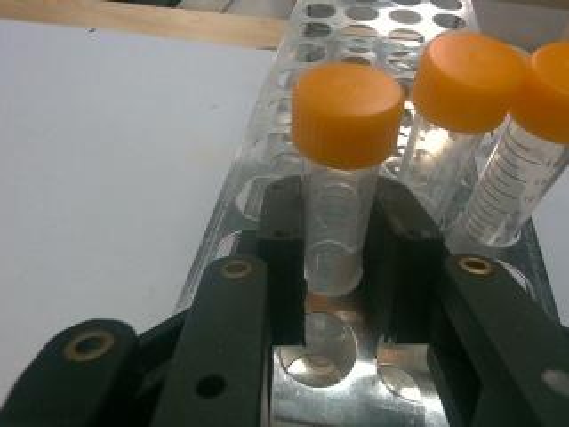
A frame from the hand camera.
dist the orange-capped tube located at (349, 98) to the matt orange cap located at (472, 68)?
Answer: 3cm
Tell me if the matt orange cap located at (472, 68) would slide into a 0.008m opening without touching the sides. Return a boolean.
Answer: false
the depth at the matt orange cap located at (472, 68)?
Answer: 7cm
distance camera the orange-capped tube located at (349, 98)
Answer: 6cm
